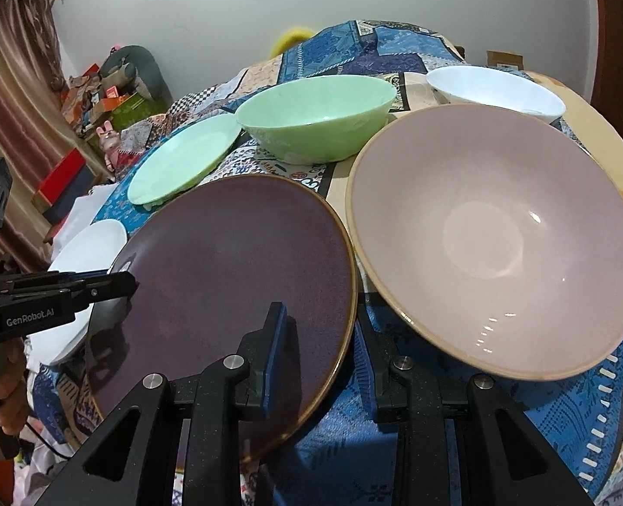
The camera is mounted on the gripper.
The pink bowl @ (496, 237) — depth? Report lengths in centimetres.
12.8 centimetres.
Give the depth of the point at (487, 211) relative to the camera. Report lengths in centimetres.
13.7 centimetres.
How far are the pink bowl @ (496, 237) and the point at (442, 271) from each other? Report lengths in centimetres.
4.3 centimetres.
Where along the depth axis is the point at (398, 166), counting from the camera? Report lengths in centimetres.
13.3 centimetres.
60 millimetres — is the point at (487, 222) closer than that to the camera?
No.
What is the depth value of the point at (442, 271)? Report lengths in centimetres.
12.8 centimetres.
